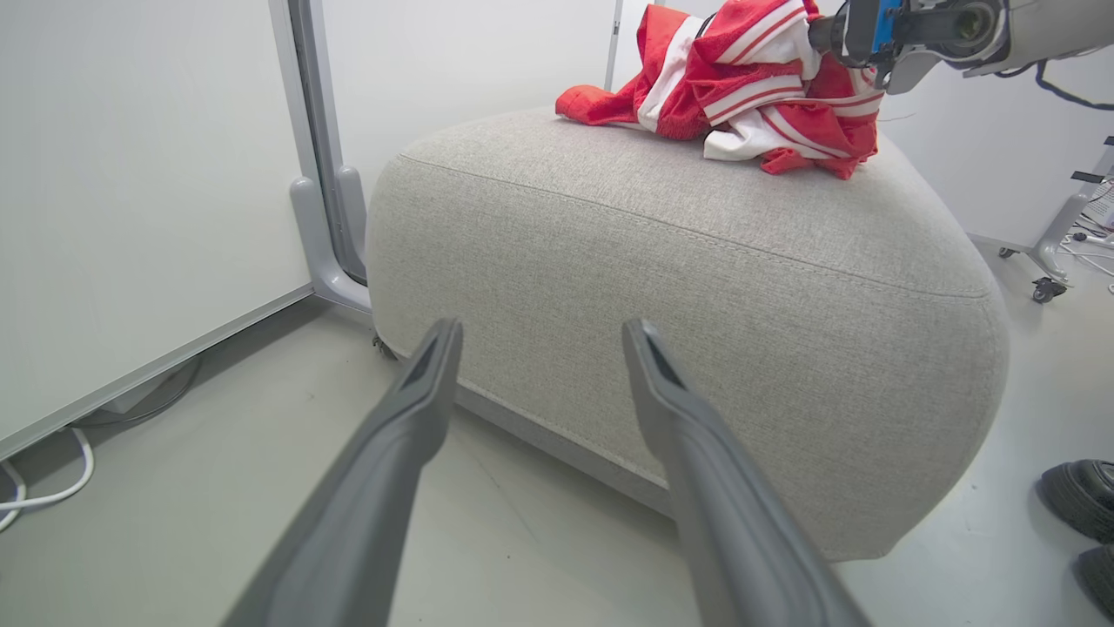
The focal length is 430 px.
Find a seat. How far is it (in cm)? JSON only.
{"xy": [696, 287], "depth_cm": 29.1}
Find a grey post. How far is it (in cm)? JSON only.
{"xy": [322, 175], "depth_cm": 65.9}
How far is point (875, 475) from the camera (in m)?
0.28
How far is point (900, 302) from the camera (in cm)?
25.1
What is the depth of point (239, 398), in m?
0.56
